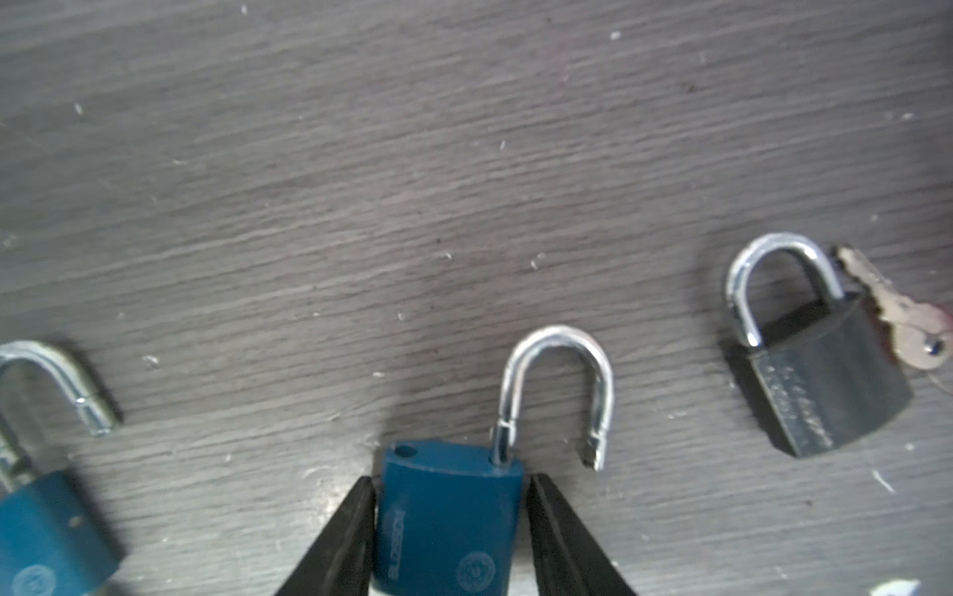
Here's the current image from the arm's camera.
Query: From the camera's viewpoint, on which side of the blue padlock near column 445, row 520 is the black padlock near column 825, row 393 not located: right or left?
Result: left
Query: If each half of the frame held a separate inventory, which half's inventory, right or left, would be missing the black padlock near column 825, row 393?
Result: left
